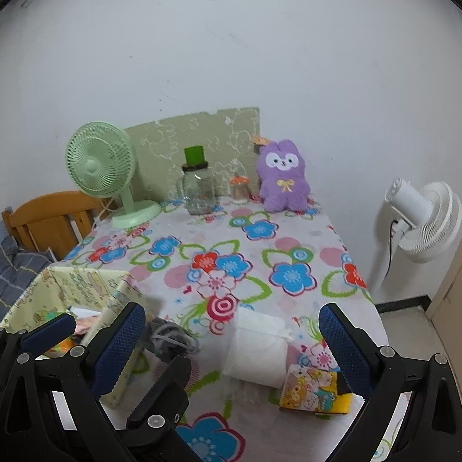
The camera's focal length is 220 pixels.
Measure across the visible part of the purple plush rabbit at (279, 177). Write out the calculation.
True size ≈ 12.4 cm
Endpoints: (260, 180), (305, 174)
Size in pixels = √((305 − 260)² + (180 − 174)²) = 45 px
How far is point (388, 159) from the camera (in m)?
0.580
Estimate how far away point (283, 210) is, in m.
0.579
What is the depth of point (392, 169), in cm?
59.6
